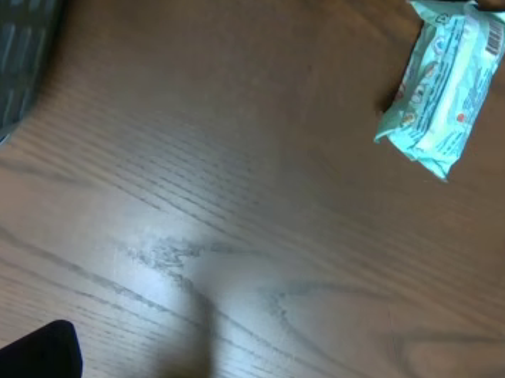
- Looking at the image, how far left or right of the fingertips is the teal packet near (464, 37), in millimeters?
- right by 109 mm
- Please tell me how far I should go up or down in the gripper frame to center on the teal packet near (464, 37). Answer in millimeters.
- up by 26 mm
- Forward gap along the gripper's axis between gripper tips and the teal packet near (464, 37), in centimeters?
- 24.6 cm
